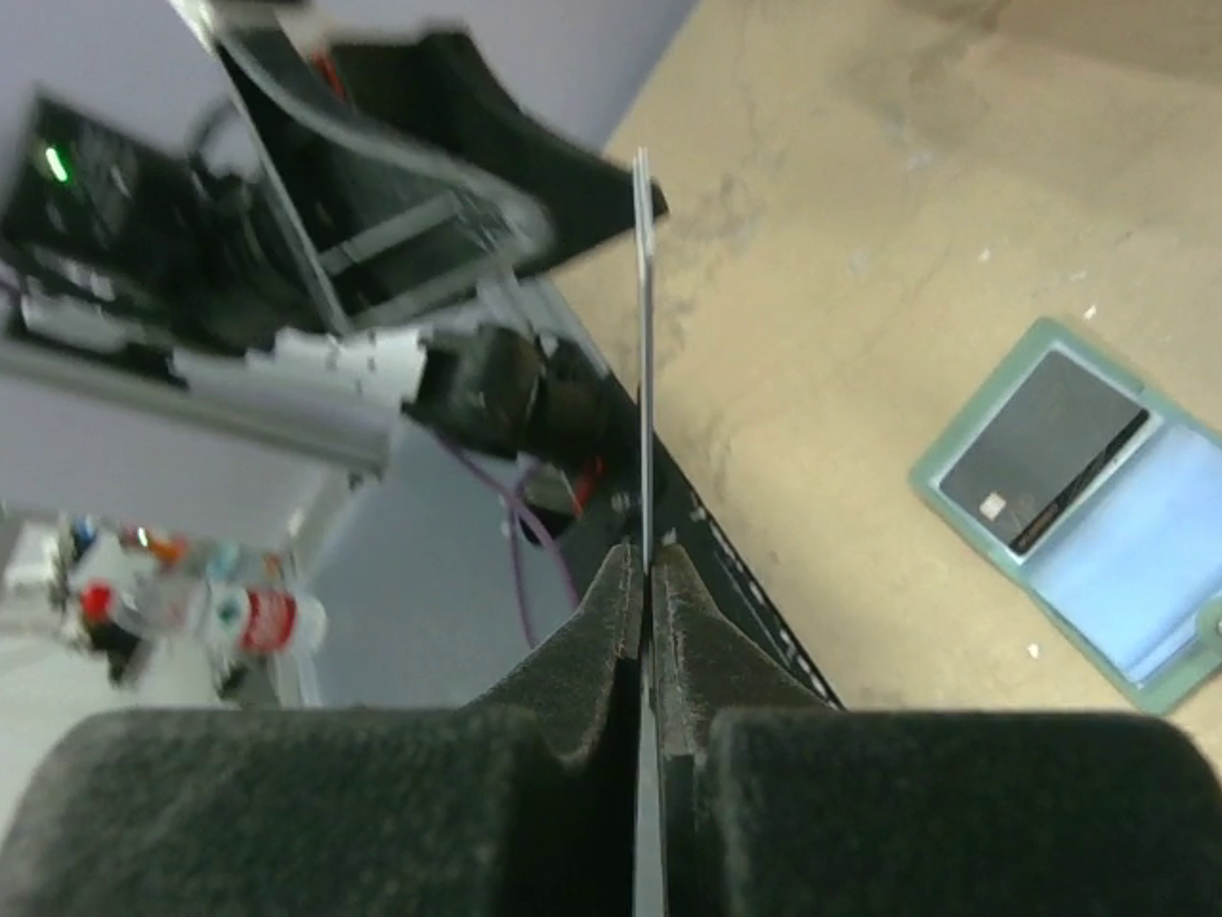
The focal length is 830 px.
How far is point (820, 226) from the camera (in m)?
0.542
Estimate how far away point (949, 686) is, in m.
0.405
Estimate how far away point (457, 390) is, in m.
0.547
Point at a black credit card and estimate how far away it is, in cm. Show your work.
Position in the image: (1066, 421)
Opposite edges: (981, 524), (1101, 380)
Size in the image = √((1101 − 981)² + (524 − 380)²) = 187 px
Real size ≈ 8.4 cm
Distance = focal length × real size ÷ size in the image = 830 × 8.4 ÷ 187 = 37.3 cm
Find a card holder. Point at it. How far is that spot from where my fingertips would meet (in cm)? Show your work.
Where the fingertips would meet: at (648, 556), depth ≈ 15.0 cm
Card holder: at (1190, 545), depth ≈ 33.5 cm
Ahead = object depth − fingertip depth = 33.5 − 15.0 = 18.5 cm
Right of the fingertips ≈ 21.9 cm
Down from the fingertips ≈ 1.5 cm
Distance = √(ahead² + right² + down²) = √(18.5² + 21.9² + 1.5²) = 28.7 cm
